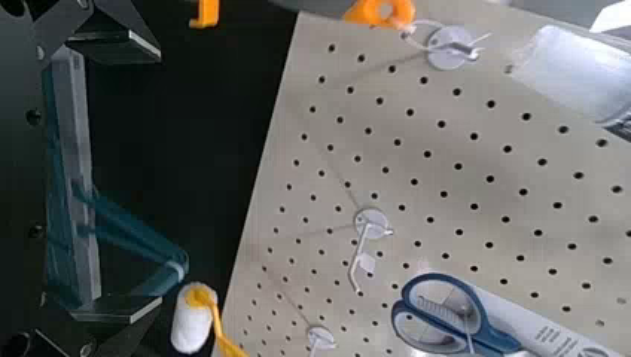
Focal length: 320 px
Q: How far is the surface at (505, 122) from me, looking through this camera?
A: In this image, the depth of the surface at (505, 122) is roughly 10.4 in.
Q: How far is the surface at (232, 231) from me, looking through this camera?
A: In this image, the depth of the surface at (232, 231) is roughly 16.1 in.
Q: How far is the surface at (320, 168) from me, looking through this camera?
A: In this image, the depth of the surface at (320, 168) is roughly 12.9 in.
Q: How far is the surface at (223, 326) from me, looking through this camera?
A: In this image, the depth of the surface at (223, 326) is roughly 17.6 in.
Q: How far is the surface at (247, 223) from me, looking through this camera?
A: In this image, the depth of the surface at (247, 223) is roughly 14.9 in.
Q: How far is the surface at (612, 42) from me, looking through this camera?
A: In this image, the depth of the surface at (612, 42) is roughly 9.0 in.
